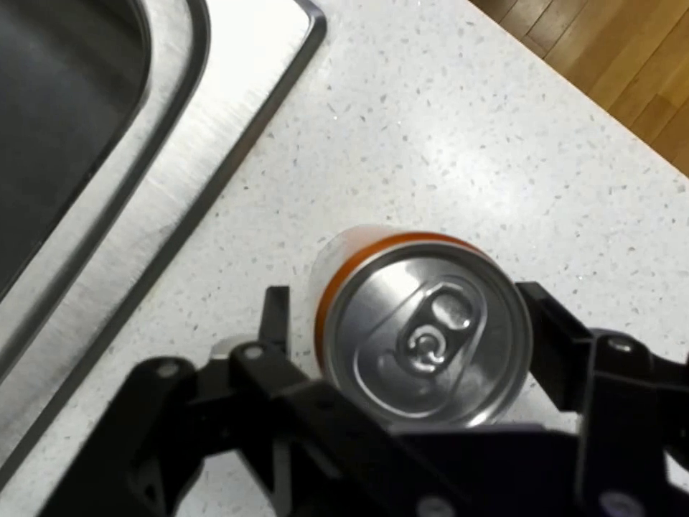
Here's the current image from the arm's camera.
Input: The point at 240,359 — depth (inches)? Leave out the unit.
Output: 4.6
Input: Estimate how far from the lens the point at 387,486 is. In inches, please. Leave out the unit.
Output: 2.9
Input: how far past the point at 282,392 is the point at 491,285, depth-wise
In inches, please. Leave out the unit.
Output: 2.0
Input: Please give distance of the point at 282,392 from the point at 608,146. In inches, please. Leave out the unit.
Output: 9.2
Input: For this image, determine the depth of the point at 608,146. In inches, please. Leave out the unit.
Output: 10.6
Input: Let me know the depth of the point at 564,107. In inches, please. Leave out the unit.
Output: 10.5
